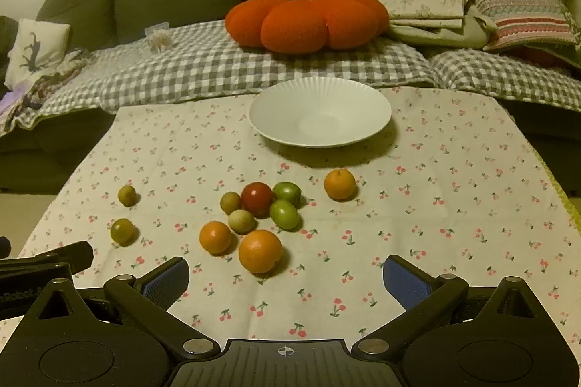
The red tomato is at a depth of 325 mm.
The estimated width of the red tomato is 34 mm.
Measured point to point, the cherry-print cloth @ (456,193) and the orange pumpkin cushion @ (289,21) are 414 mm apart.
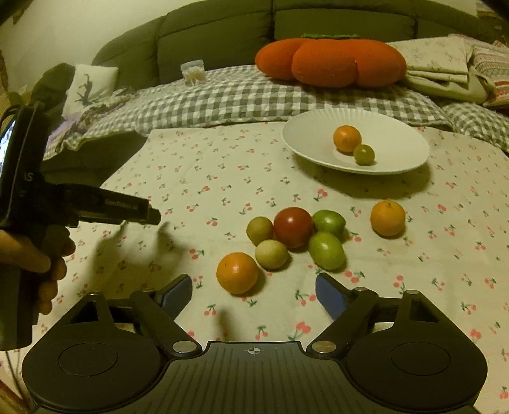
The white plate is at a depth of 283 mm.
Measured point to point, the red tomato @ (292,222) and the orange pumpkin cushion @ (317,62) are 348 mm apart.
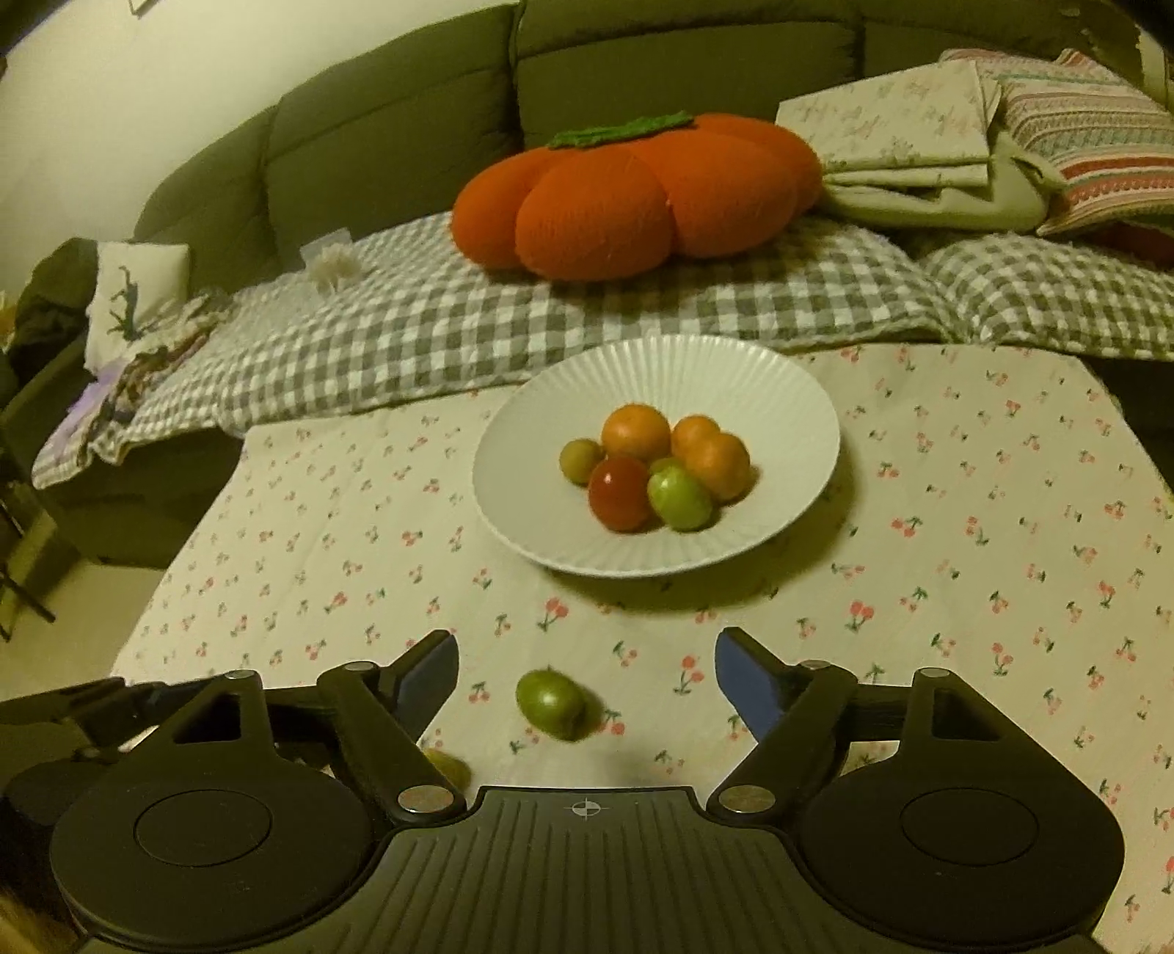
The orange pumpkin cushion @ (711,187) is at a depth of 360 mm.
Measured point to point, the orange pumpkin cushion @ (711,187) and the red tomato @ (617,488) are 263 mm apart.
